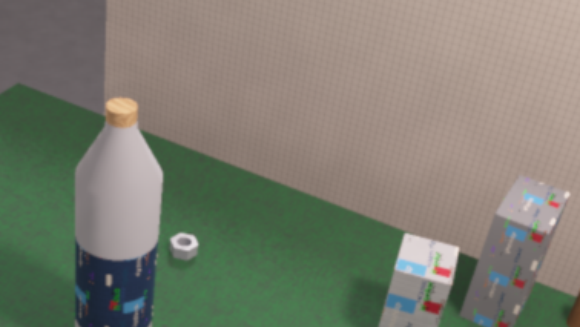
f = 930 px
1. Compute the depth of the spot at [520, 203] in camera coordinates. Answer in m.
1.129 metres
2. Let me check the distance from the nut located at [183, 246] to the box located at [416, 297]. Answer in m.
0.329 metres
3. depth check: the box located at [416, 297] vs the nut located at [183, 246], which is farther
the nut
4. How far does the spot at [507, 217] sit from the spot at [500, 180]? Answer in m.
0.451 metres
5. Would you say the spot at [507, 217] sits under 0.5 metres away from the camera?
no
